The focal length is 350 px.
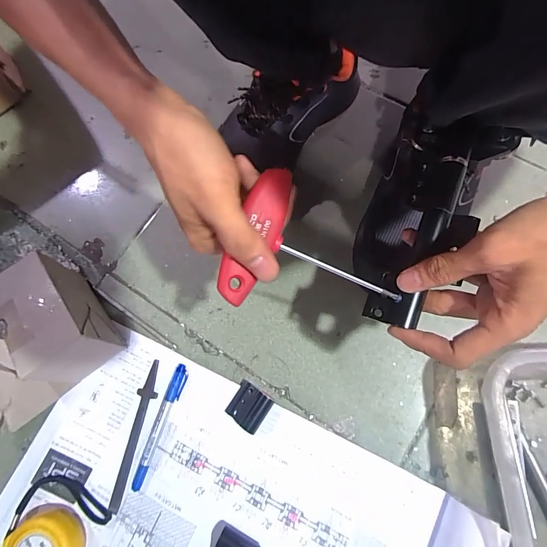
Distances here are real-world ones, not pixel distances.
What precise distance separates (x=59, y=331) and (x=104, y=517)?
0.634 feet

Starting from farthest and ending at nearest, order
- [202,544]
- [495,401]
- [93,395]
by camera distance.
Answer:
1. [93,395]
2. [202,544]
3. [495,401]

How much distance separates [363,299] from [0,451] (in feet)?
1.40

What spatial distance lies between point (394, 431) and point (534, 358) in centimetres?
14.8

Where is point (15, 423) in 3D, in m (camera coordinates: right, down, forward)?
(-0.277, 0.161, 0.377)

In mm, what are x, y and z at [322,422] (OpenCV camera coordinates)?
(52, 158, 371)

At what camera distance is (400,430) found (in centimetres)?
36.3

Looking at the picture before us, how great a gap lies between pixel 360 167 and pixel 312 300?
187 millimetres

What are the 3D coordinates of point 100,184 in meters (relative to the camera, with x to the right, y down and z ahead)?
(-0.229, -0.118, 0.466)

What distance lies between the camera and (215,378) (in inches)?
15.27

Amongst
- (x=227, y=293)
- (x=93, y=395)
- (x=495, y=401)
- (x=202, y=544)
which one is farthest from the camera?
(x=93, y=395)

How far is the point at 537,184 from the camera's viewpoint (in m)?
0.43

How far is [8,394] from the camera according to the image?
383 mm

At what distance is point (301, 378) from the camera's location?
387 mm

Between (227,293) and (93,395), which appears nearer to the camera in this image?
(227,293)

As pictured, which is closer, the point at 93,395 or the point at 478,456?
the point at 478,456

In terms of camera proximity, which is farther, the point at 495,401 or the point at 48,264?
the point at 48,264

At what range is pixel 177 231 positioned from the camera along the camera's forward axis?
1.456 ft

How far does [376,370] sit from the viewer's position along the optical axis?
38.3 centimetres

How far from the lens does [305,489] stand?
13.65 inches

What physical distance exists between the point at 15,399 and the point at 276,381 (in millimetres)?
285

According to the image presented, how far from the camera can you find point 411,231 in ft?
0.93

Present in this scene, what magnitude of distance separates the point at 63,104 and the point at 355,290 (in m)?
0.50
